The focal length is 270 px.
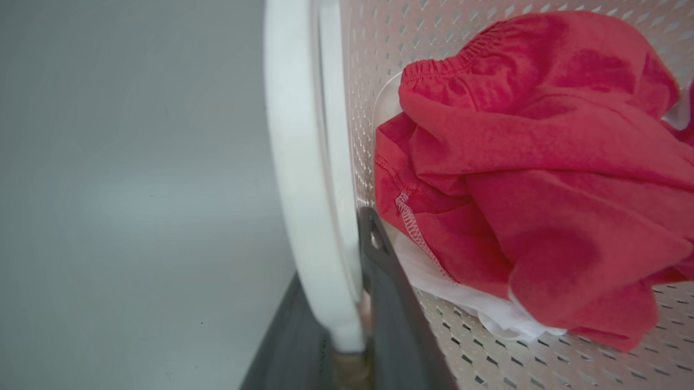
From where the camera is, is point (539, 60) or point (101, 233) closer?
point (539, 60)

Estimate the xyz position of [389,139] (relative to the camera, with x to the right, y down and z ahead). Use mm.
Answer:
(27, -45, 175)

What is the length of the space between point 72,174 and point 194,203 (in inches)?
6.75

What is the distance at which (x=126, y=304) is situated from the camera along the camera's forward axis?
279 millimetres

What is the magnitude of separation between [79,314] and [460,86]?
0.433 metres

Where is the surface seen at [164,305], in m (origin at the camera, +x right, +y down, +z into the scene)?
(-0.191, 0.102, 0.271)

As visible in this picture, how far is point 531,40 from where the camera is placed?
0.154 metres

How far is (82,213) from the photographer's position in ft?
0.997

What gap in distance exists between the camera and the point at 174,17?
31.5 cm

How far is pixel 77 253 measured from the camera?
29.7 cm

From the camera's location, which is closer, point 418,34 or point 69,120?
point 418,34

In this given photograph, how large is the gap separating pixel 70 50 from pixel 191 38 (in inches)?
5.96

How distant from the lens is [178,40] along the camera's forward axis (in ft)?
1.036

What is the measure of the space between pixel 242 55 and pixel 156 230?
229mm

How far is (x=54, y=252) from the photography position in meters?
0.298

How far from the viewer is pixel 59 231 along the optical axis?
30.1cm

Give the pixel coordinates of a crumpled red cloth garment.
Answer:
(542, 162)
